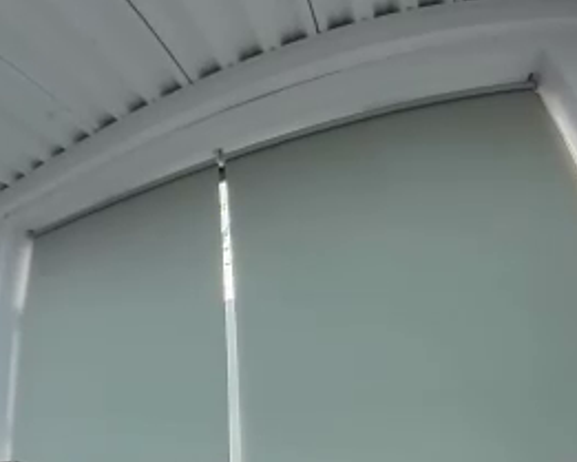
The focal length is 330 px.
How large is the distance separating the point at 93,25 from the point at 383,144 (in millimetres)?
1501

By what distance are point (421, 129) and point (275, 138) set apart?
0.727 metres

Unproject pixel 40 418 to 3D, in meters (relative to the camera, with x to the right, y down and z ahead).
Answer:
(-1.537, 1.185, 1.505)

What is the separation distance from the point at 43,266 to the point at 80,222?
0.474m

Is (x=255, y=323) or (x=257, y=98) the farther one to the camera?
(x=257, y=98)

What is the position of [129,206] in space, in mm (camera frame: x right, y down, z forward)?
(-999, -187, 1995)

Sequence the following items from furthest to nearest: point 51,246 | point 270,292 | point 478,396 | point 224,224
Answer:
point 51,246 > point 224,224 > point 270,292 > point 478,396

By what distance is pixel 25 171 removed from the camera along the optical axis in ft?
6.724

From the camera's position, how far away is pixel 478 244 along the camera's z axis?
1410mm

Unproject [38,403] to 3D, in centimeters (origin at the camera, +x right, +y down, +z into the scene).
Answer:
(-158.1, 109.9, 155.6)

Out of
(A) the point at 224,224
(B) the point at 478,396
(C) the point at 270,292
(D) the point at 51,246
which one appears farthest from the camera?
(D) the point at 51,246

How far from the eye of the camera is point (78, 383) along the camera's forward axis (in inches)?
61.24

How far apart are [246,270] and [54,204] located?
1.608m

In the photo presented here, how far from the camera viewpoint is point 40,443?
1.428m

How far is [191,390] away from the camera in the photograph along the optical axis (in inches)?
55.41

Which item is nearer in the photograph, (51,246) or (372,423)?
(372,423)

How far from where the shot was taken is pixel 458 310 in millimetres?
1322

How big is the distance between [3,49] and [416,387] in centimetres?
246.5

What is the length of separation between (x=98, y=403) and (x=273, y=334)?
108.7cm

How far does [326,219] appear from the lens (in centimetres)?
161.5

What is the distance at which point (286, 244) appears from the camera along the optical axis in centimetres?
161.3

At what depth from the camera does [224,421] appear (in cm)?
131.6

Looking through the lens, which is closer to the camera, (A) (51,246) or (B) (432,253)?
(B) (432,253)
